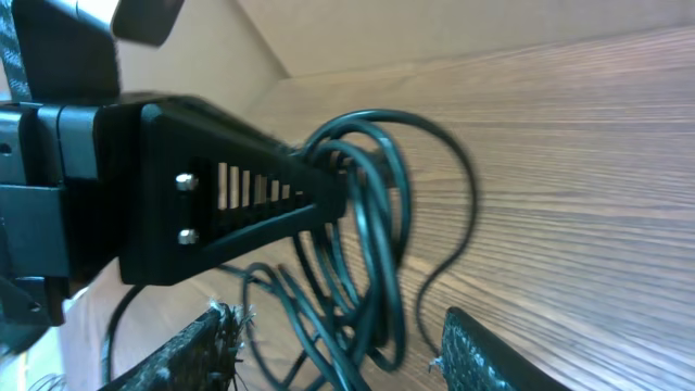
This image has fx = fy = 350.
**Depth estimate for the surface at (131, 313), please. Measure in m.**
0.625 m

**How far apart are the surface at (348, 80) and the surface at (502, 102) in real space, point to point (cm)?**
38.8 cm

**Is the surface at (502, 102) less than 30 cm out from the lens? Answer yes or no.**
No

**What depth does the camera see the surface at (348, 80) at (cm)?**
77.6 cm

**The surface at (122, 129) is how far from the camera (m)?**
0.102 m

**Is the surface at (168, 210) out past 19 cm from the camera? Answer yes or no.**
No

